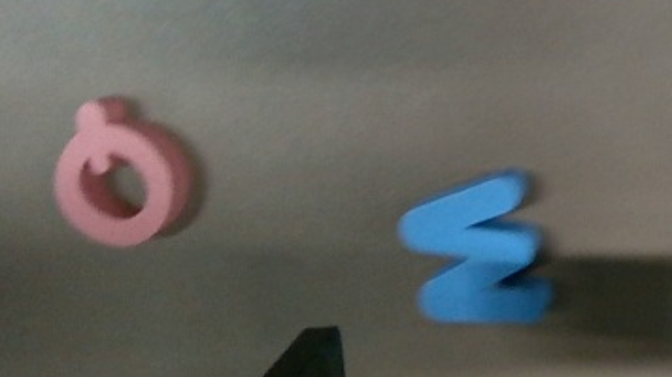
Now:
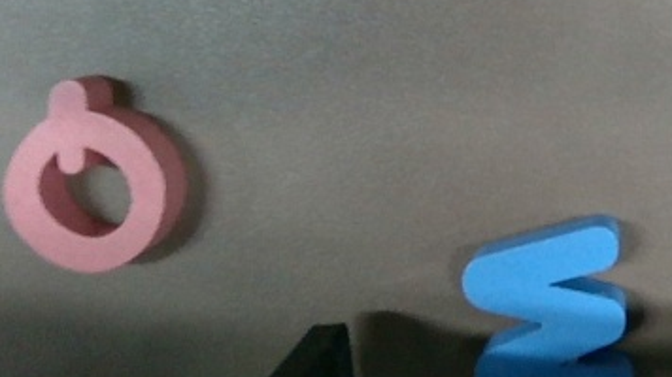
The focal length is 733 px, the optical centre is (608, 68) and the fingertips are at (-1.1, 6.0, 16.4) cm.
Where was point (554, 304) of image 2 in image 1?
[474, 242]
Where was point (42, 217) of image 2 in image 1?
[83, 206]
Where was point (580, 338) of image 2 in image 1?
[496, 268]
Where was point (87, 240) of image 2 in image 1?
[119, 221]
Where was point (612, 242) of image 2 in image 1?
[516, 188]
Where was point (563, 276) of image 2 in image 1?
[478, 218]
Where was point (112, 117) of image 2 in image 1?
[126, 127]
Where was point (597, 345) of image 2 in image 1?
[510, 272]
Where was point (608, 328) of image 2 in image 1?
[518, 259]
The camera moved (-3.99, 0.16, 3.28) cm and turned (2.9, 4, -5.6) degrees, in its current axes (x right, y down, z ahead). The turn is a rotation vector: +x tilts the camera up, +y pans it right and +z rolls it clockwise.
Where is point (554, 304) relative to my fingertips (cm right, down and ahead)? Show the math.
In image 1: (474, 242)
Lens distortion: small
Without the rotation = (474, 242) rotated by (-2.9, -4, 5.6) degrees = (399, 268)
Parallax in x = 399 − 554 = -155 px
Pixels from centre = 399 − 608 = -209 px
Depth = (focal length × move right − pixels from centre × move ahead) ÷ parallax = (733 × (-3.99) − (-209) × 3.28) ÷ (-155) = (-2924.67 − (-685.52)) ÷ (-155) = -2239.15 ÷ (-155) = 14.4 cm
Right of the camera = (x − centre x) × depth ÷ focal length = (554 − 608) × 14.4 ÷ 733 = -1.1 cm
Down from the camera = (y − centre y) × depth ÷ focal length = (304 − 68) × 14.4 ÷ 733 = 4.6 cm
Offset = (right, down, depth) − fingertips = (-1.1, 4.6, 14.4) − (-1.1, 6.0, 16.4) = (0.0, -1.4, -2.0) cm
Is that point where the fingertips would close? maybe
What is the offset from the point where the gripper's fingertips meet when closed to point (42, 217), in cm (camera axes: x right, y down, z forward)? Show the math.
In image 1: (83, 206)
Lens distortion: small
Without the rotation = (83, 206) rotated by (-2.9, -4, 5.6) degrees = (-18, 195)
Parallax in x = -18 − 42 = -60 px
Pixels from centre = -18 − 608 = -626 px
Depth = (focal length × move right − pixels from centre × move ahead) ÷ parallax = (733 × (-3.99) − (-626) × 3.28) ÷ (-60) = (-2924.67 − (-2053.28)) ÷ (-60) = -871.39 ÷ (-60) = 14.5 cm
Right of the camera = (x − centre x) × depth ÷ focal length = (42 − 608) × 14.5 ÷ 733 = -11.2 cm
Down from the camera = (y − centre y) × depth ÷ focal length = (217 − 68) × 14.5 ÷ 733 = 2.9 cm
Offset = (right, down, depth) − fingertips = (-11.2, 2.9, 14.5) − (-1.1, 6.0, 16.4) = (-10.1, -3.1, -1.9) cm
Is that point where the fingertips would close? no
